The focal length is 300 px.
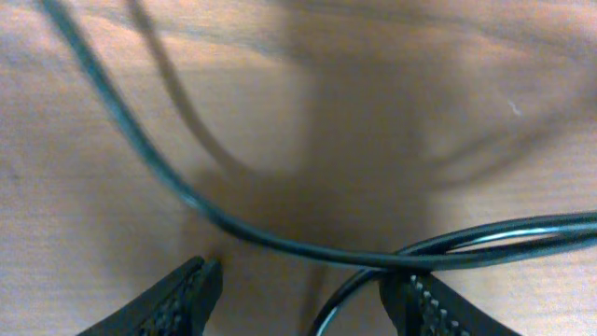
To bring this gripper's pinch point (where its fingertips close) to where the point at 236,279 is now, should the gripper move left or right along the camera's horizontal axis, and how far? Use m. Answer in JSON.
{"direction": "left", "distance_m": 0.020}

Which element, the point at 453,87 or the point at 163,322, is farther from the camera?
the point at 453,87

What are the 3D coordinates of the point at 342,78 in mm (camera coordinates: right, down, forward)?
(15, -31, 106)

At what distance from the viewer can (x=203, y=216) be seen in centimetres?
9.9

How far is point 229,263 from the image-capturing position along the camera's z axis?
98mm

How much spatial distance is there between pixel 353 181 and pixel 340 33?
53 millimetres

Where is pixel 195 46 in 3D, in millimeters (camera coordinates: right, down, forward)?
(-36, -42, 104)

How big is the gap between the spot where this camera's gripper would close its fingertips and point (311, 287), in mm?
7

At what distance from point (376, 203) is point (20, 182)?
0.380 feet

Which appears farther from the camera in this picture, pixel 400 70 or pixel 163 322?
pixel 400 70

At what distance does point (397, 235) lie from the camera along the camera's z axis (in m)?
0.102

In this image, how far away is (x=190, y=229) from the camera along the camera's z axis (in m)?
0.098

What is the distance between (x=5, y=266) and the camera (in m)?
0.094

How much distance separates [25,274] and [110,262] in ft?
0.084

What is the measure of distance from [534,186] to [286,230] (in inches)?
3.48

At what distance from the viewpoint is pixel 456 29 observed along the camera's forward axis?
0.360 feet

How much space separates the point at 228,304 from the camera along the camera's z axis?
0.096 meters

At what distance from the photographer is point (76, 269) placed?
0.095m

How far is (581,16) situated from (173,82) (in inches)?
5.96

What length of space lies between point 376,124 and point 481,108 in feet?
0.129

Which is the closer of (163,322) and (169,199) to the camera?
(163,322)

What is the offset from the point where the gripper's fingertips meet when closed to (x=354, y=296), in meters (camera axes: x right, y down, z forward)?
(0.018, 0.008, 0.003)

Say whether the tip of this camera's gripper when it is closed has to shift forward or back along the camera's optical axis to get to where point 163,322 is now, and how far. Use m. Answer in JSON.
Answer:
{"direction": "back", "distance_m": 0.025}

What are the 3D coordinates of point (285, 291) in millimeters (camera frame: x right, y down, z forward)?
(-5, 40, 98)

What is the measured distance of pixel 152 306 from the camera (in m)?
0.066
